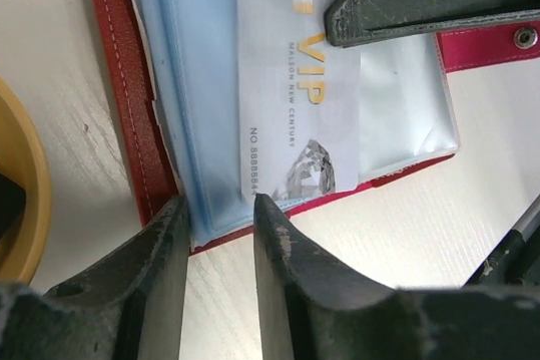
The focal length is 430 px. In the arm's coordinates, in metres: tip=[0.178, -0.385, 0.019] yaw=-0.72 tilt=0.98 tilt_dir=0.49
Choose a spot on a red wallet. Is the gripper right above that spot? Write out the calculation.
Red wallet: at (483, 46)
Spot straight below the gripper: (220, 204)
Error right in the picture ≈ 0.136 m
Error up in the picture ≈ 0.068 m
Picture right, in the arm's axes = (cos(yaw), sin(yaw)) = (cos(-0.72), sin(-0.72)) = (0.752, -0.659)
Picture up, in the arm's axes = (-sin(yaw), cos(yaw)) = (0.659, 0.752)
Move = error right · picture right + error up · picture up = 0.136 · (0.752, -0.659) + 0.068 · (0.659, 0.752) = (0.147, -0.038) m
Target = tip + move = (0.178, -0.385) + (0.147, -0.038) = (0.325, -0.423) m
Distance to move = √(0.147² + (-0.038)²) = 0.152 m
Lined up (within 0.02 m)? 0.152 ≥ 0.02, so no
